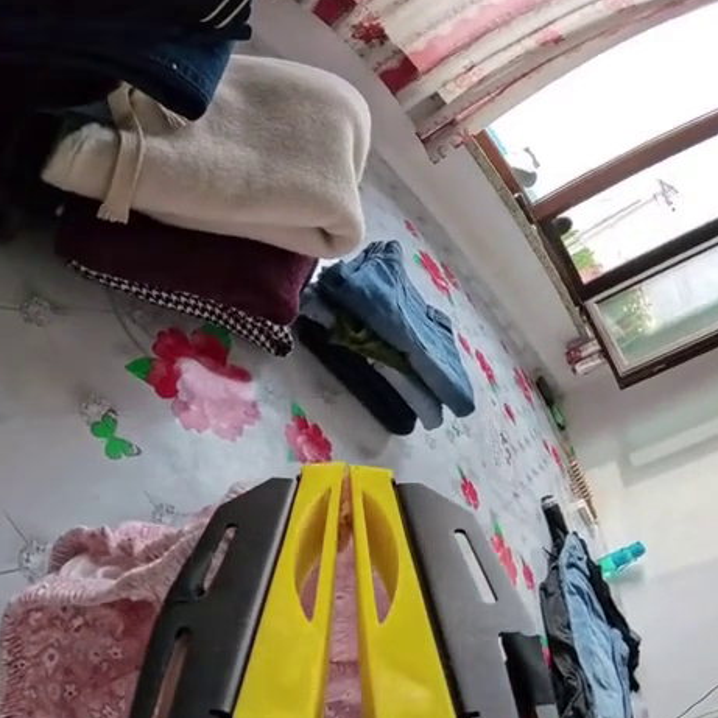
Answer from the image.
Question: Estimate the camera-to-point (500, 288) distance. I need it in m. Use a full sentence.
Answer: From where the picture was taken, point (500, 288) is about 1.99 metres away.

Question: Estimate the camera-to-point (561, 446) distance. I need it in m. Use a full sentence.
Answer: From where the picture was taken, point (561, 446) is about 2.05 metres away.

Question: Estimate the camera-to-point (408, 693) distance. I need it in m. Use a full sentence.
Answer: From where the picture was taken, point (408, 693) is about 0.06 metres away.

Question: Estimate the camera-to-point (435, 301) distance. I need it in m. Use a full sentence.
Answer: From where the picture was taken, point (435, 301) is about 1.36 metres away.

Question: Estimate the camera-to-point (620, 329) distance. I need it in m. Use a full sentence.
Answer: From where the picture was taken, point (620, 329) is about 2.08 metres away.

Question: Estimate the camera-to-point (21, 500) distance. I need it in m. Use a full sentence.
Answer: From where the picture was taken, point (21, 500) is about 0.25 metres away.

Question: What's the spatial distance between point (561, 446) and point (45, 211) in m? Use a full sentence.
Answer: The segment joining point (561, 446) and point (45, 211) has a length of 2.22 metres.

